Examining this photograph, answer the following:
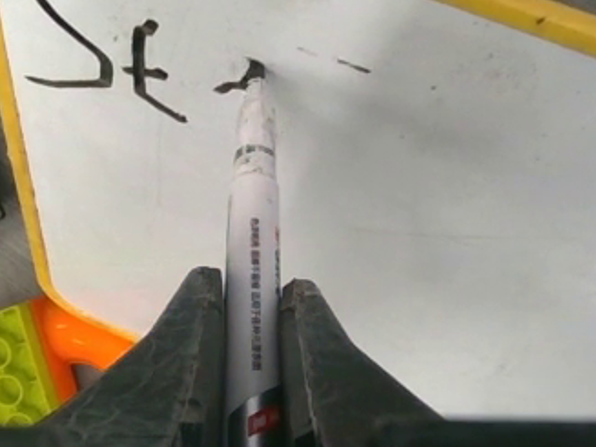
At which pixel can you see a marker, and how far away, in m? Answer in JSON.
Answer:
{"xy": [252, 199], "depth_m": 0.148}

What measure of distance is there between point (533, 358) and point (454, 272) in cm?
4.2

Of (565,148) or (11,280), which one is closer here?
(565,148)

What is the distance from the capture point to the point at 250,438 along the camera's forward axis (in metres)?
0.109

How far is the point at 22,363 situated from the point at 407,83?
0.221m

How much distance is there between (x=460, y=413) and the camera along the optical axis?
269mm

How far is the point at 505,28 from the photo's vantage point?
0.147 meters

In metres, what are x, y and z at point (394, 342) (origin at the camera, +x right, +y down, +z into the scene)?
(0.030, 0.037, 0.249)

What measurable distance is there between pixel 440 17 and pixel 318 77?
0.033 m

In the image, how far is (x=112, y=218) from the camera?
0.250 metres

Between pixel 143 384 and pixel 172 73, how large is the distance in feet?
0.363

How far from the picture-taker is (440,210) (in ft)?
0.635

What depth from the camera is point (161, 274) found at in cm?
26.7

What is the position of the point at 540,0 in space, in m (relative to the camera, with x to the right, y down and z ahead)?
(0.044, -0.041, 0.144)

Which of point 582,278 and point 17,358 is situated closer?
point 582,278

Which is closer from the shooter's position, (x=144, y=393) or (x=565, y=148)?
(x=144, y=393)

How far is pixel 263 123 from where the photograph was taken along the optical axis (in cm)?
16.2

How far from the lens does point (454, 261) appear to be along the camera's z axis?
0.207 m
